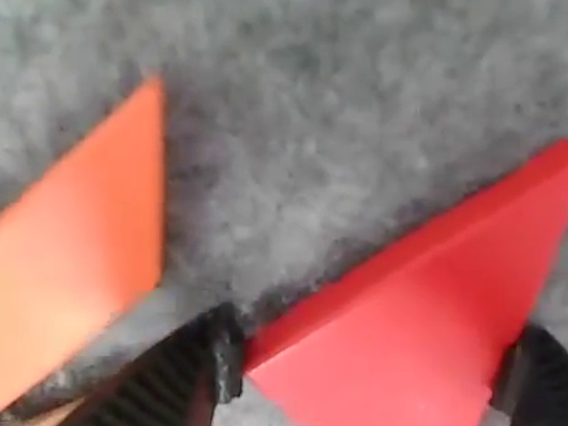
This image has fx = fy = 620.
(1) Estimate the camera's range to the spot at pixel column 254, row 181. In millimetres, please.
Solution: 102 millimetres.
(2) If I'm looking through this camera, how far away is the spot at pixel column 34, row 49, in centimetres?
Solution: 9.1 centimetres.
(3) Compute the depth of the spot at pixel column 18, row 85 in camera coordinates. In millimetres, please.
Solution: 94 millimetres.
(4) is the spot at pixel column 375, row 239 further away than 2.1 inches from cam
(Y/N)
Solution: Y.
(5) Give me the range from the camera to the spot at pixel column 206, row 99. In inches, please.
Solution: 3.7 inches.
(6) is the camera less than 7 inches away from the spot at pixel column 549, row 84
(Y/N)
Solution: Y.
